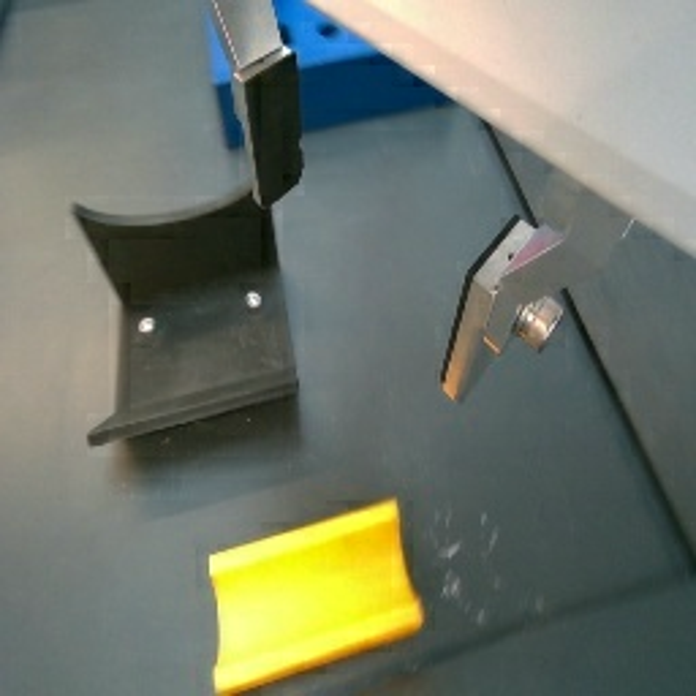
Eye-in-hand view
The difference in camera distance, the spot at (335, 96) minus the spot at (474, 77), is 31.1 centimetres.
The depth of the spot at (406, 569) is 22.6 centimetres.
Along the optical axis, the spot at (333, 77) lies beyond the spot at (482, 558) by 13.2 centimetres.
